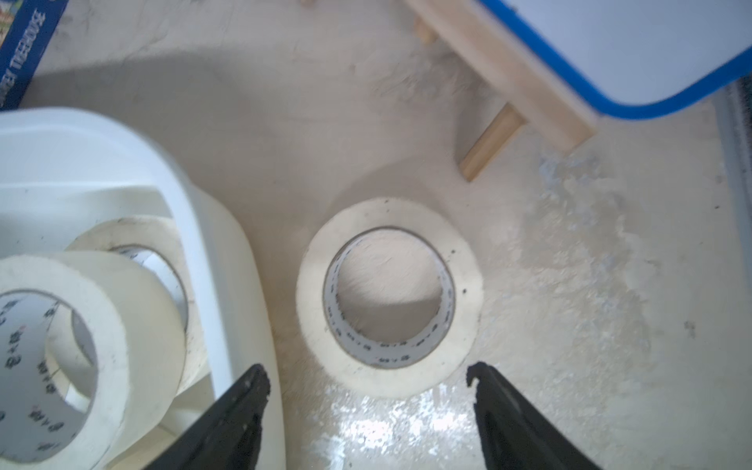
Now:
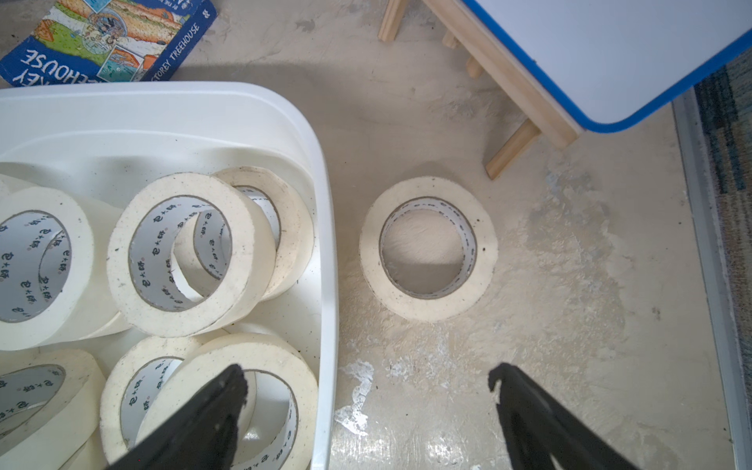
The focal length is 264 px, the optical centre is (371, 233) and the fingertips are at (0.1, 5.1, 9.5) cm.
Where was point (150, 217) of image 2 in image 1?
out of view
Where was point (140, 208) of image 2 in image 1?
out of view
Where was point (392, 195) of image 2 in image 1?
[333, 231]
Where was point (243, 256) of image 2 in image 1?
[114, 372]
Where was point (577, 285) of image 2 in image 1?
[588, 306]
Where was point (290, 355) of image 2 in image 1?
out of view
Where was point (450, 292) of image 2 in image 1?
[425, 354]
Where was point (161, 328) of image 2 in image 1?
out of view
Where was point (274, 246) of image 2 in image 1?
[180, 326]
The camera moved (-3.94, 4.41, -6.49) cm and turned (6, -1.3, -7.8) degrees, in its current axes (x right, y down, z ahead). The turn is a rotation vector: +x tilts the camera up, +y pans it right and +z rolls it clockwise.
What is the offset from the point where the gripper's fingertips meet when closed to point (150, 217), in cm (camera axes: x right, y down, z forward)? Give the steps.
Match in image 1: out of view, so can't triangulate
Depth: about 20.6 cm
Right of the camera = (x - centre x) * depth / focal length = (150 - 371) * 20.6 / 264 = -17.2 cm
Down from the camera = (y - centre y) * depth / focal length = (217 - 233) * 20.6 / 264 = -1.2 cm
Offset = (right, down, depth) - fingertips = (-17.2, -1.2, 20.6) - (0.1, 5.1, 9.5) = (-17.3, -6.3, 11.1) cm
Between the fingers? no
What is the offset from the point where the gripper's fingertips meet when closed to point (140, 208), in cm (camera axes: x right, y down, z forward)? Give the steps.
Match in image 1: out of view, so can't triangulate
Depth: about 20.3 cm
Right of the camera: about -17.9 cm
Down from the camera: about -1.8 cm
Offset = (right, down, depth) - fingertips = (-17.9, -1.8, 20.3) - (0.1, 5.1, 9.5) = (-18.0, -6.9, 10.8) cm
Between the fingers? no
